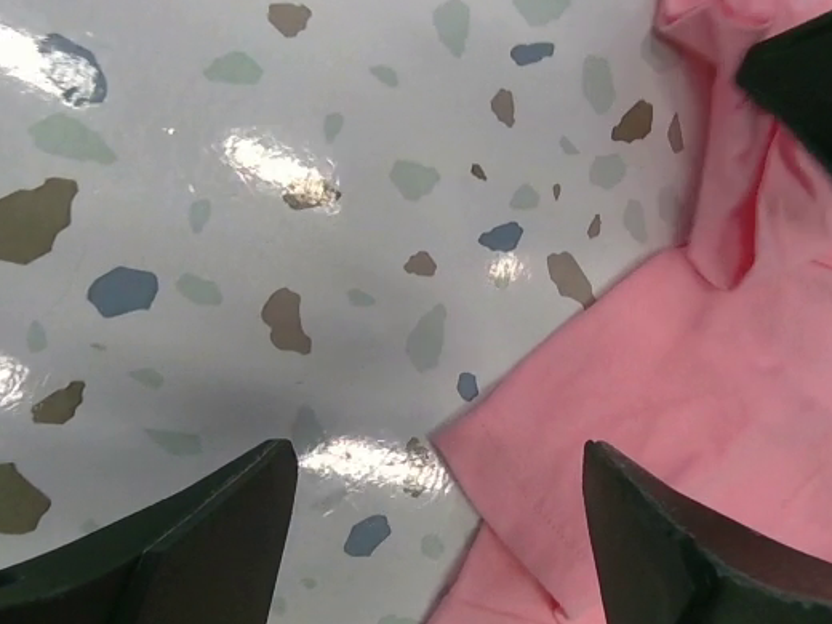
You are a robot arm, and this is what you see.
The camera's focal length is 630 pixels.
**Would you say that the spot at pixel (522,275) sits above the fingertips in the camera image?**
yes

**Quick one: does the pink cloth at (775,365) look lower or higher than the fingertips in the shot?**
higher

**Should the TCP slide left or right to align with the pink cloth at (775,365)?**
right

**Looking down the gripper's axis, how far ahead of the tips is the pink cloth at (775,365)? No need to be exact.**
9 cm

